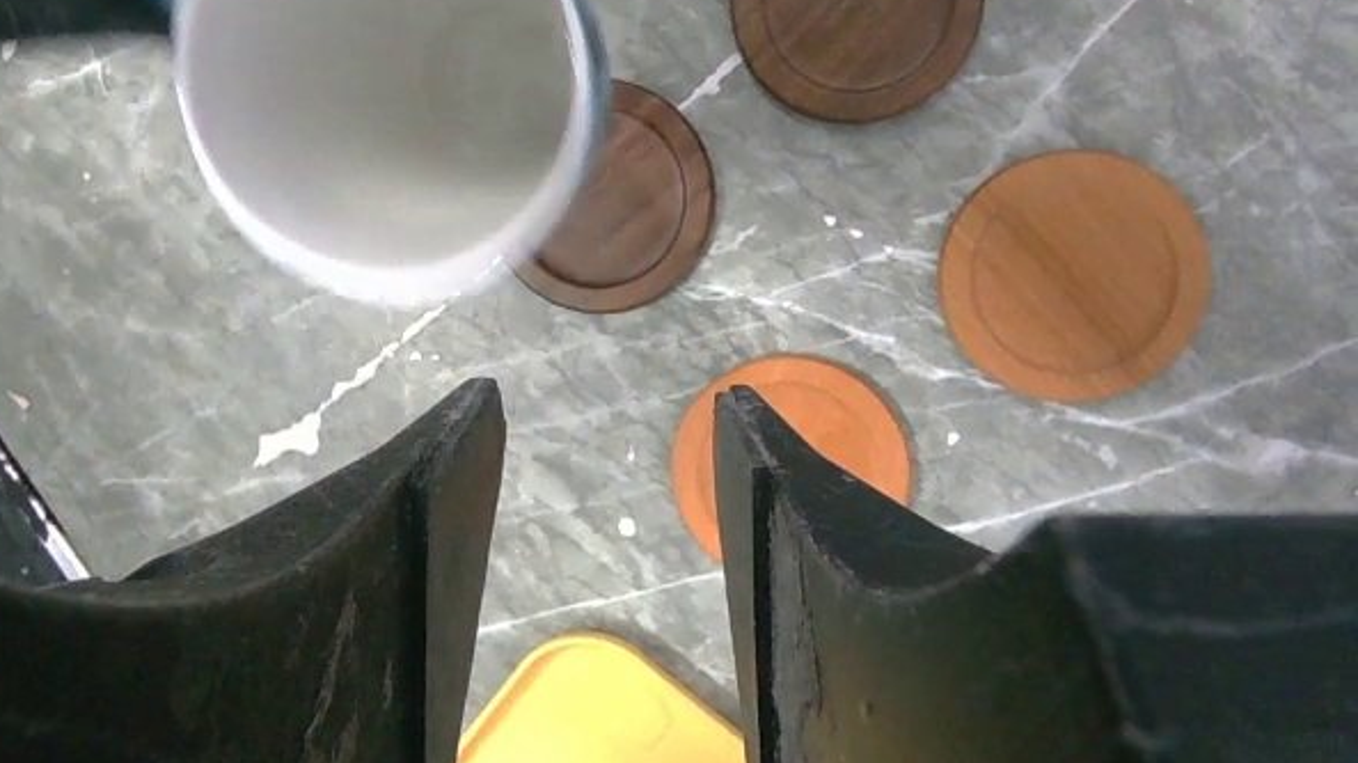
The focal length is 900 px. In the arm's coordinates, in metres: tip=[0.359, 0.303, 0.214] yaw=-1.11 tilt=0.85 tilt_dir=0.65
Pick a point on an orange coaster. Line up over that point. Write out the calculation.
Orange coaster: at (848, 427)
Spot straight below the gripper: (742, 305)
Error right in the image ≈ 0.040 m
Error up in the image ≈ -0.045 m
Image right, in the arm's axes = (cos(yaw), sin(yaw)) = (cos(-1.11), sin(-1.11)) = (0.445, -0.896)
Image up, in the arm's axes = (-sin(yaw), cos(yaw)) = (0.896, 0.445)
Move = error right * image right + error up * image up = 0.040 * (0.445, -0.896) + (-0.045) * (0.896, 0.445) = (-0.023, -0.056) m
New position = tip + move = (0.359, 0.303) + (-0.023, -0.056) = (0.336, 0.247) m
Distance to move = sqrt((-0.023)^2 + (-0.056)^2) = 0.061 m
Already lined up (within 0.02 m)? 0.061 >= 0.02, so no
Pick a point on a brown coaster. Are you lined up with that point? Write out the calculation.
Brown coaster: at (637, 205)
Spot straight below the gripper: (742, 305)
Error right in the image ≈ -0.040 m
Error up in the image ≈ 0.038 m
Image right, in the arm's axes = (cos(yaw), sin(yaw)) = (cos(-1.11), sin(-1.11)) = (0.445, -0.896)
Image up, in the arm's axes = (-sin(yaw), cos(yaw)) = (0.896, 0.445)
Move = error right * image right + error up * image up = -0.040 * (0.445, -0.896) + 0.038 * (0.896, 0.445) = (0.016, 0.053) m
New position = tip + move = (0.359, 0.303) + (0.016, 0.053) = (0.375, 0.356) m
Distance to move = sqrt(0.016^2 + 0.053^2) = 0.055 m
Lined up (within 0.02 m)? 0.055 >= 0.02, so no
